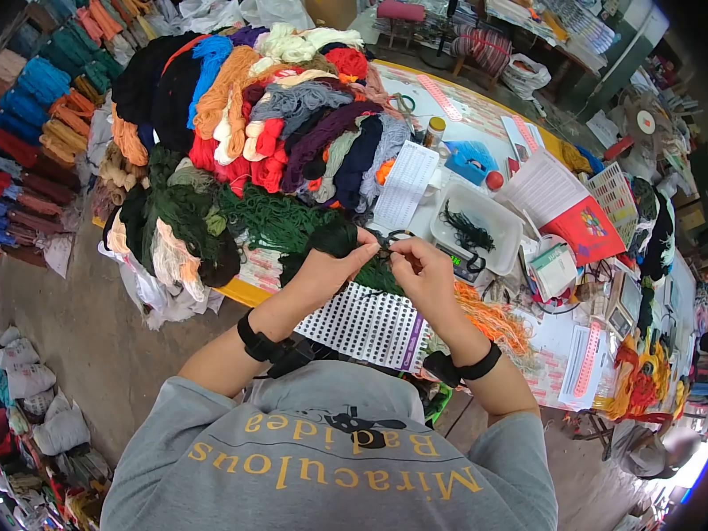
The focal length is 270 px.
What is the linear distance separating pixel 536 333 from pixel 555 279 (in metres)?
0.22

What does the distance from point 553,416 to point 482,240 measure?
5.592 ft

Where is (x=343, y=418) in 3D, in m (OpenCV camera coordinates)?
(-0.010, 0.189, 0.298)

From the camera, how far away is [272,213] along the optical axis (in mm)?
791

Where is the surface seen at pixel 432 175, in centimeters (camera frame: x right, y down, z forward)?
(24.0, -27.1, 77.2)

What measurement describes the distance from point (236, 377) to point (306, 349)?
0.10 metres

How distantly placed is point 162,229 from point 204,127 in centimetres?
34.7

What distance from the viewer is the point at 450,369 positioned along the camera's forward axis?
1.156 feet

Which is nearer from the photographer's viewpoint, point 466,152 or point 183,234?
point 183,234

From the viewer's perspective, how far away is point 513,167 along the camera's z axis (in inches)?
36.84

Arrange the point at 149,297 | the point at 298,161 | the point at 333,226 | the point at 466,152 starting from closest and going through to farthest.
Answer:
the point at 333,226 → the point at 298,161 → the point at 466,152 → the point at 149,297

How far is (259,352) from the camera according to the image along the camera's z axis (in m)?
0.32

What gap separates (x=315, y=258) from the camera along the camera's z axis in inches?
12.91

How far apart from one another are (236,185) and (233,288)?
318 mm

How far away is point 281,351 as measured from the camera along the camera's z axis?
0.35 m

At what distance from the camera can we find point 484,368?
323mm

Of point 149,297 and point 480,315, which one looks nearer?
point 480,315

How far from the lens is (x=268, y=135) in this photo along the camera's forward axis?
0.62 m

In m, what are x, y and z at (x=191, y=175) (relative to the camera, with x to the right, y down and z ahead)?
(-0.503, -0.286, 0.709)

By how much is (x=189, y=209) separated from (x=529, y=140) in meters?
1.40

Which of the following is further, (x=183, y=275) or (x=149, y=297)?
(x=149, y=297)

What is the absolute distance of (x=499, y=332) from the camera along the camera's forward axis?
2.524ft

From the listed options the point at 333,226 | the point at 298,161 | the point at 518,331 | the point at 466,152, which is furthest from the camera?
the point at 466,152
